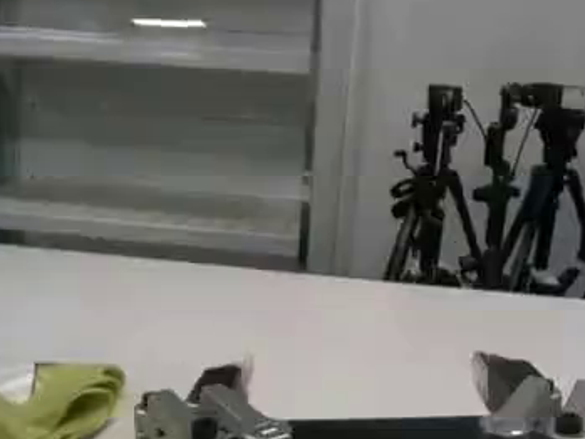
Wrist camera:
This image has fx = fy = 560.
- Find the depth of point (x=537, y=243).
- ~4.0 ft
- For the log: distance between point (x=34, y=379) and point (x=543, y=14)?
- ~5.0 ft
- Pick the nearer of point (x=49, y=396) and point (x=518, y=27).
- point (x=49, y=396)
- Is point (x=34, y=379) located more distant from the camera compared to point (x=543, y=14)? Return a boolean.
- false
- How far is point (x=36, y=200) from where the picture was taken?
- ~4.6 ft
- depth from camera for point (x=408, y=9)
- ~5.0 ft
